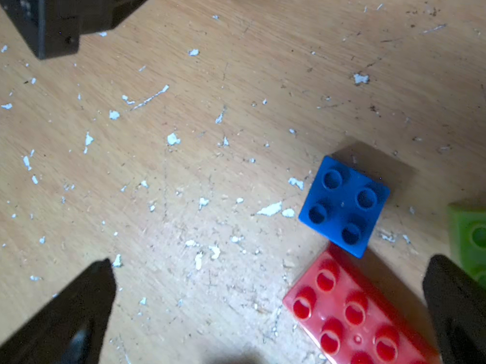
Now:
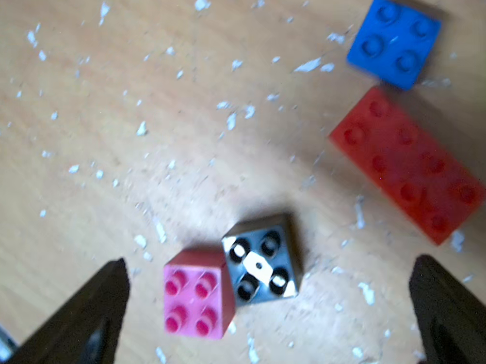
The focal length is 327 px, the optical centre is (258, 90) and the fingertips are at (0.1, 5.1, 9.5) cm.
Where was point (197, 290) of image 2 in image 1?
out of view
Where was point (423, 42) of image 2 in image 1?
[370, 211]
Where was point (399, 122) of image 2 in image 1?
[349, 294]
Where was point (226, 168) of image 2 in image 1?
[193, 310]
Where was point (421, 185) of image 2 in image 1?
out of view
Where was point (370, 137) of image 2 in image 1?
[319, 310]
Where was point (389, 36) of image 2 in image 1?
[337, 202]
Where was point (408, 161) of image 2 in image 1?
[358, 339]
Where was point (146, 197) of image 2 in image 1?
[119, 333]
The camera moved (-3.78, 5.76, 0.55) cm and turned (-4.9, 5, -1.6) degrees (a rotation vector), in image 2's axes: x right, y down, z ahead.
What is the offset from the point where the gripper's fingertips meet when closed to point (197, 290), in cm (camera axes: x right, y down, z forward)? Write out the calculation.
Match in image 1: out of view, so can't triangulate
Depth ≈ 15.9 cm
Right of the camera ≈ -3.0 cm
Down from the camera ≈ 9.1 cm
From the fingertips = (right, down, depth) − fingertips = (-3.0, 9.1, 15.9) − (0.1, 5.1, 9.5) = (-3.1, 4.0, 6.4) cm
Between the fingers? no
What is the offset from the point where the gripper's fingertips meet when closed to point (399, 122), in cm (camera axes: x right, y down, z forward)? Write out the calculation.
Match in image 1: (349, 294)
Lens distortion: small, but non-square pixels can throw off triangulation
Depth ≈ 14.6 cm
Right of the camera = (x − centre x) × depth ÷ focal length = (399 − 258) × 14.6 ÷ 327 = 6.3 cm
Down from the camera = (y − centre y) × depth ÷ focal length = (122 − 90) × 14.6 ÷ 327 = 1.4 cm
From the fingertips = (right, down, depth) − fingertips = (6.3, 1.4, 14.6) − (0.1, 5.1, 9.5) = (6.2, -3.7, 5.1) cm
Between the fingers? no
